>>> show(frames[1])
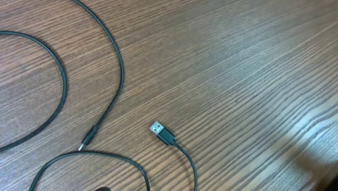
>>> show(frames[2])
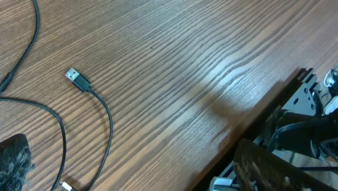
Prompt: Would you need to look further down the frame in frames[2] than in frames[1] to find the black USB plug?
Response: no

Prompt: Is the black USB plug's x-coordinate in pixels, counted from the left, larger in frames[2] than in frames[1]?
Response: no

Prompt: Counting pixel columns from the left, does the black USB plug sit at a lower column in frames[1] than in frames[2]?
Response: no

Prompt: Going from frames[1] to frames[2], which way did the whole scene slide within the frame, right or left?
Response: left

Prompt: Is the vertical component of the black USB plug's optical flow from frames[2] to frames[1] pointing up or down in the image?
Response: down

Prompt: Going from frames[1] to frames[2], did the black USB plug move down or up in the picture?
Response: up

